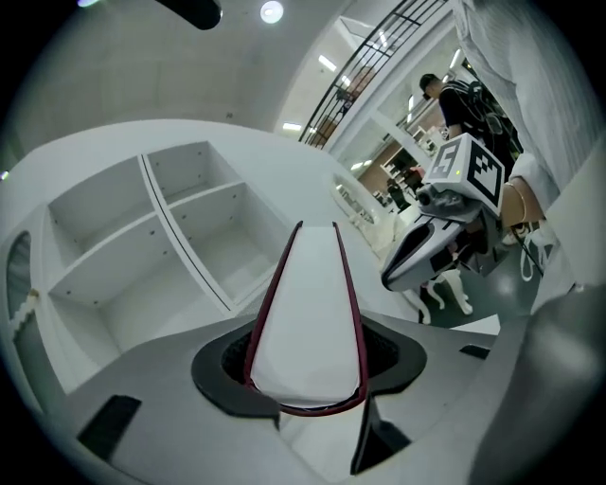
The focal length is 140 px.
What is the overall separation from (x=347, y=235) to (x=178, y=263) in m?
0.99

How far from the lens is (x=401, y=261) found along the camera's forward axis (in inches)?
5.85

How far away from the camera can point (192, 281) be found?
16.32 inches

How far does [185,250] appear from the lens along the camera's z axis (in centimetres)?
26.5

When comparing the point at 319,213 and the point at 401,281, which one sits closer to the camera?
the point at 401,281

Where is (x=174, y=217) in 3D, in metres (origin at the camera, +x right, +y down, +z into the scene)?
(-0.365, -0.066, 0.310)

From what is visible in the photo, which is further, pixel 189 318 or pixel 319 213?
pixel 319 213

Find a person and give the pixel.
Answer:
(464, 96)

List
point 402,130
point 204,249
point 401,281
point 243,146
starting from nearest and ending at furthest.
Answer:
point 401,281, point 204,249, point 243,146, point 402,130

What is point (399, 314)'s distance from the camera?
88.6cm

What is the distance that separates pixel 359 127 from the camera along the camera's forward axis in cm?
263.2

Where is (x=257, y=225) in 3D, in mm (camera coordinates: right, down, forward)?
(-193, -59, 537)

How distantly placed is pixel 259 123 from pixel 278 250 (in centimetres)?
447.8

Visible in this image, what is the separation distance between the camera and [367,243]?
114.0cm

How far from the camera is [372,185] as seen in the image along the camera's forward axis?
4.86 m

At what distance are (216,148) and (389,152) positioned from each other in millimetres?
5449

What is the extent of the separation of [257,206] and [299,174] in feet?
2.61

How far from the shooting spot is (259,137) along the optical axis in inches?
46.19
